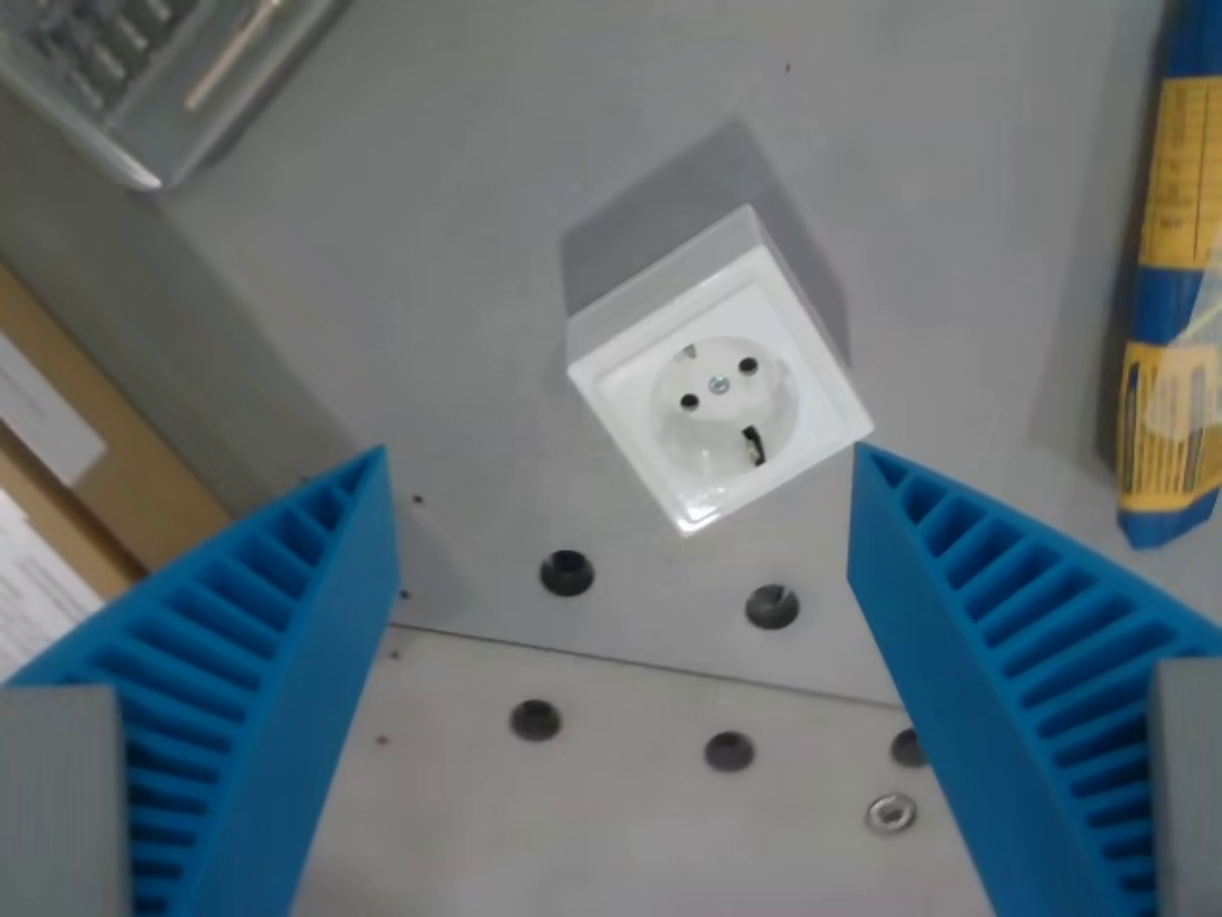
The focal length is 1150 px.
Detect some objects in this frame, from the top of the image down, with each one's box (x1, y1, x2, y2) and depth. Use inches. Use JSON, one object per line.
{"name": "blue and yellow package", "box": [1117, 0, 1222, 548], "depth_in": 12.9}
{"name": "white power socket", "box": [567, 206, 873, 535], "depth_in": 12.5}
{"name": "cardboard box", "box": [0, 266, 231, 571], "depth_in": 12.9}
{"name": "cardboard box", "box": [0, 428, 141, 680], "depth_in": 12.4}

